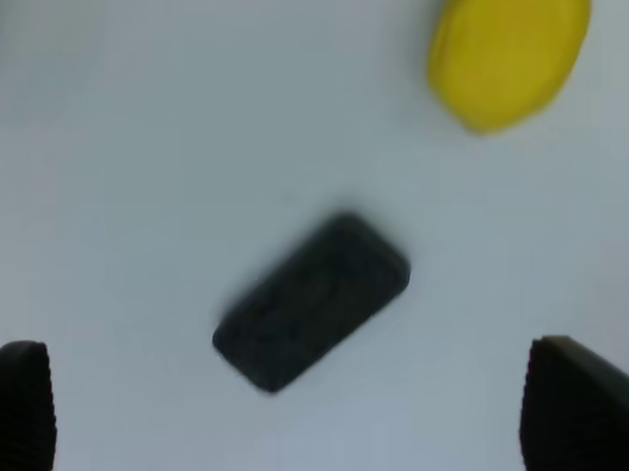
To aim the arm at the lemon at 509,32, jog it 3.7 inches to the right and 0.8 inches up.
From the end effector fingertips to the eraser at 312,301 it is 10.2 inches.
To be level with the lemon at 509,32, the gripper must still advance 7.4 inches.
